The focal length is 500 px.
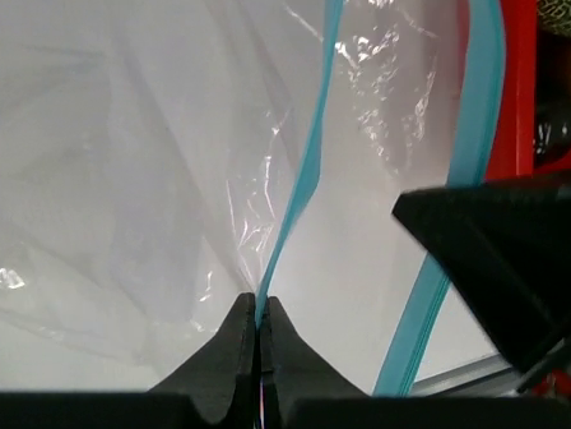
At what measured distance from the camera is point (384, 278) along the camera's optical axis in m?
0.374

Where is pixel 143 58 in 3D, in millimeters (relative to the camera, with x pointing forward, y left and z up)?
(294, 84, 91)

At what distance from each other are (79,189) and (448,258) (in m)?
0.217

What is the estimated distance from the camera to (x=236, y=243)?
33.3cm

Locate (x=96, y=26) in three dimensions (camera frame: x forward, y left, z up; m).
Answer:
(0.283, 0.107, 0.106)

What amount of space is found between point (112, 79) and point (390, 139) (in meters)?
0.187

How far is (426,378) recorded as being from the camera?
41.1cm

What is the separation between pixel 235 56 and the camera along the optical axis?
31.0cm

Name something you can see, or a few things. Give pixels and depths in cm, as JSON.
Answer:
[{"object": "thin teal zipper strip", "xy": [298, 189], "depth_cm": 33.3}]

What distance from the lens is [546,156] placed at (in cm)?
32.8

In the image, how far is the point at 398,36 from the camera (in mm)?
339

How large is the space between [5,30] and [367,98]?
0.725 ft

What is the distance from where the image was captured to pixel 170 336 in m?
0.332

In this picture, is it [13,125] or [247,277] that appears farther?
[247,277]

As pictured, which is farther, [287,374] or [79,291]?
[79,291]

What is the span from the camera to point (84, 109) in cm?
28.9

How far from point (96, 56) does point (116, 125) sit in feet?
0.130

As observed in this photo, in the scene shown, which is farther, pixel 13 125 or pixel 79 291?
pixel 79 291
